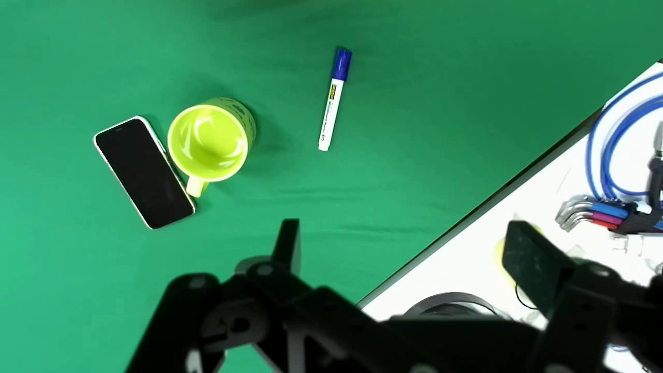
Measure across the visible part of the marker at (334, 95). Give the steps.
True size: about 13.4 cm
Edges: (323, 151), (345, 49)
Size in the image = sqrt((345 - 323)^2 + (151 - 49)^2) = 104 px
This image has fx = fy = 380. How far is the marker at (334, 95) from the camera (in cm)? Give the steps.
Depth = focal length * true size / size in the image = 380 * 13.4 / 104 = 49.0 cm
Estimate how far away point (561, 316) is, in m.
0.09
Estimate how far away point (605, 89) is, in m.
0.54
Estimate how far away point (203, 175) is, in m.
0.43
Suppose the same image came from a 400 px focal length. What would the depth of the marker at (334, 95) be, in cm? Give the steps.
Depth = focal length * true size / size in the image = 400 * 13.4 / 104 = 51.5 cm
